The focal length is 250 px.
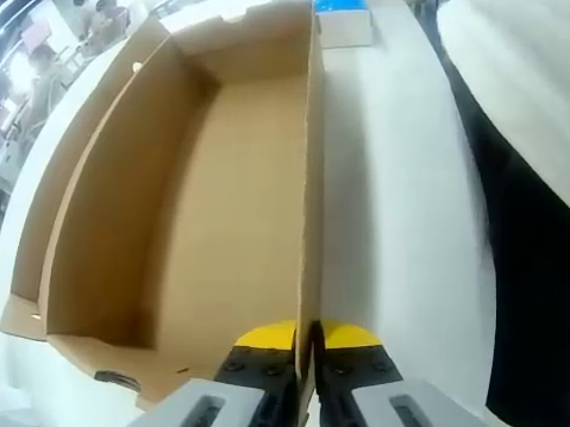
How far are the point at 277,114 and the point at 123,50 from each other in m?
0.181

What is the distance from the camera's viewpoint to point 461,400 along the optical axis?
3.95 inches

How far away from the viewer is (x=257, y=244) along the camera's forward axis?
6.68 inches

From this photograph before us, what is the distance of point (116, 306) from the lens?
0.481 feet

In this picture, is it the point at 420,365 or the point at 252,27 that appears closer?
the point at 420,365

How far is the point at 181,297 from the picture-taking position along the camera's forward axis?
16.6 cm

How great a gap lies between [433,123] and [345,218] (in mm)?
124

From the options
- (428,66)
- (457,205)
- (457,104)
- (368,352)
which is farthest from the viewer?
(428,66)

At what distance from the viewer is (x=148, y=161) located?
18.6 cm

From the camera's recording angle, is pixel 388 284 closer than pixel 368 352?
No

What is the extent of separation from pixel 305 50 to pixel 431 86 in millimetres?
135

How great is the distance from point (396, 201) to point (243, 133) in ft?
0.462

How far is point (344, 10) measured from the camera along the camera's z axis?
20.6cm

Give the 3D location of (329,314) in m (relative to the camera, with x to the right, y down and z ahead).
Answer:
(0.027, 0.064, 0.149)

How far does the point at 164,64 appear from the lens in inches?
7.54

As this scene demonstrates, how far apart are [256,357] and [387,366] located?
0.044 meters

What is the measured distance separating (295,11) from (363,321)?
25.1 centimetres

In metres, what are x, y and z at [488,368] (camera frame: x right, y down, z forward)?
(0.135, 0.107, 0.103)

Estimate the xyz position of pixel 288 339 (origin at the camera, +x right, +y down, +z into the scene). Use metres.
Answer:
(0.001, 0.047, 0.086)

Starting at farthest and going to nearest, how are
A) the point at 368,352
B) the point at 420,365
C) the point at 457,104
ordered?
the point at 457,104
the point at 420,365
the point at 368,352

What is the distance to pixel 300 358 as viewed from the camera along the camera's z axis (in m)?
0.076

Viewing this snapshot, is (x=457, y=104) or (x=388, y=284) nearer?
(x=388, y=284)

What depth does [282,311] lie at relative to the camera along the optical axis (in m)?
0.148
